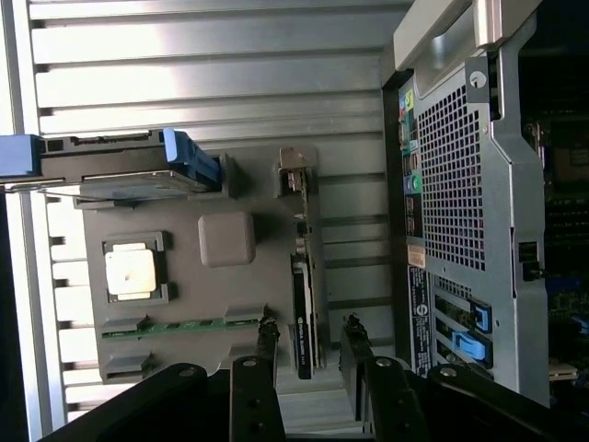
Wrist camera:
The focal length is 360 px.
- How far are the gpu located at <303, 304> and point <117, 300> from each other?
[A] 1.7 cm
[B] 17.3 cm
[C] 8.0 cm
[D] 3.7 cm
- B
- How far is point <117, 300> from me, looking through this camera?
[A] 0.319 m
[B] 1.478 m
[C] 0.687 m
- A
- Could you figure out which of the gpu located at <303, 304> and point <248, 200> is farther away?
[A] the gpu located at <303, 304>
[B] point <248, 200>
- B
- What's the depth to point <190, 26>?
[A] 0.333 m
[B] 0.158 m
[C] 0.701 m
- A
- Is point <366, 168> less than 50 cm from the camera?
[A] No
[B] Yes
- B
